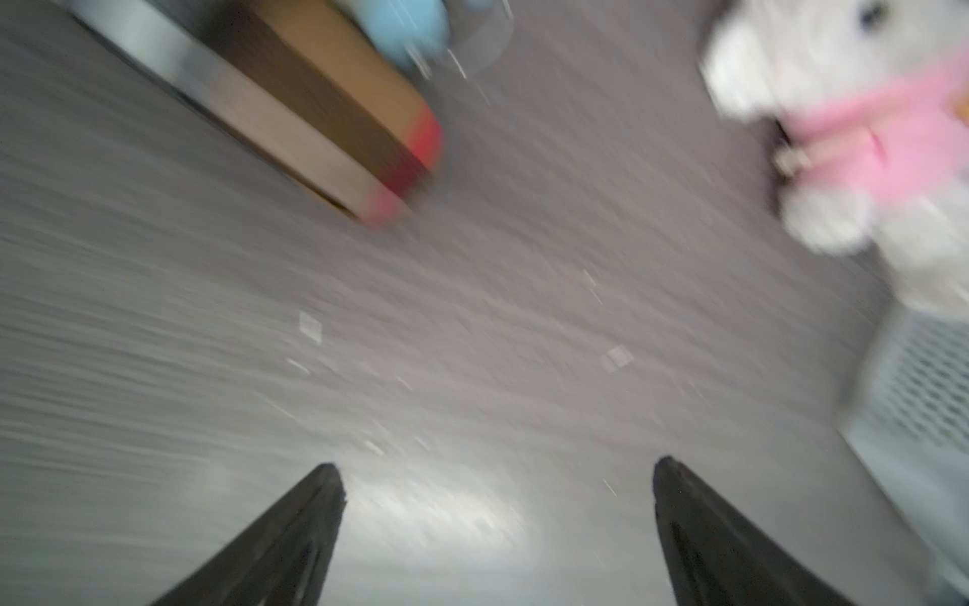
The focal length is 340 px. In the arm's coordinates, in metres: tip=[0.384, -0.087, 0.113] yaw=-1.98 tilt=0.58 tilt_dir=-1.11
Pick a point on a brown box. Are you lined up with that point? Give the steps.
Brown box: at (324, 114)
Spot straight below the gripper: (421, 387)
Gap right in the picture ≈ -0.043 m
Gap up in the picture ≈ 0.115 m
Picture right, in the arm's axes = (cos(yaw), sin(yaw)) = (cos(-1.98), sin(-1.98)) = (-0.398, -0.917)
Picture up, in the arm's axes = (-sin(yaw), cos(yaw)) = (0.917, -0.398)
Move = gap right × picture right + gap up × picture up = -0.043 × (-0.398, -0.917) + 0.115 × (0.917, -0.398) = (0.123, -0.006) m
Target = tip + move = (0.384, -0.087) + (0.123, -0.006) = (0.507, -0.093) m
Length of the move = √(0.123² + (-0.006)²) = 0.123 m
Lined up (within 0.02 m)? 0.123 ≥ 0.02, so no
